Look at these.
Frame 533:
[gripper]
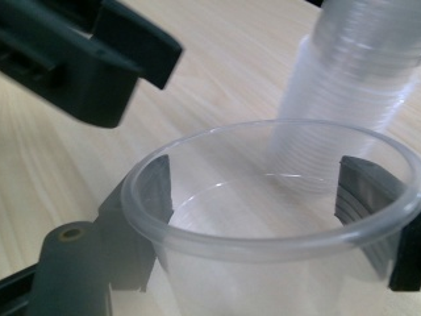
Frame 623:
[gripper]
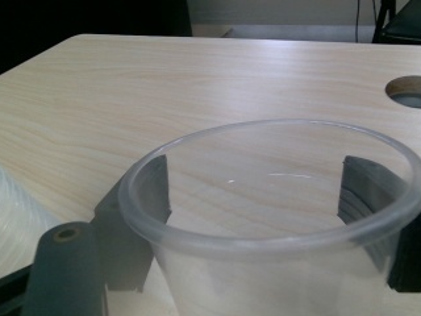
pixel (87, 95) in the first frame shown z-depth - 8 centimeters
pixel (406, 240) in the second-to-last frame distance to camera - 7 centimeters
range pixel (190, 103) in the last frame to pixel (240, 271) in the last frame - 24 centimeters
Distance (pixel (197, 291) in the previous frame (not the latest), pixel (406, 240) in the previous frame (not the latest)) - 6 centimeters
